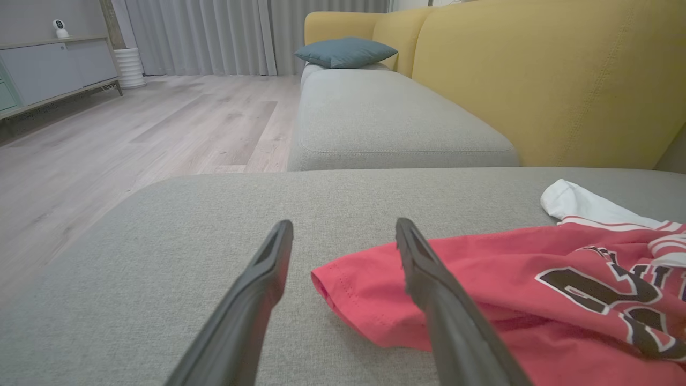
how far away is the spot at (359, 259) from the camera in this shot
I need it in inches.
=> It's roughly 7.7 in from the lens.
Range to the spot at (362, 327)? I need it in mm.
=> I'd say 164 mm.
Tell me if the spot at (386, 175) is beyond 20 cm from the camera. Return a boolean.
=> true
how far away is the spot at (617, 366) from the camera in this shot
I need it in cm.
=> Close to 13.4 cm.
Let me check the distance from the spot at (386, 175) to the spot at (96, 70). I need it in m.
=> ~2.861 m
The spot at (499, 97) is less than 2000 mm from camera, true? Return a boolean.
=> true
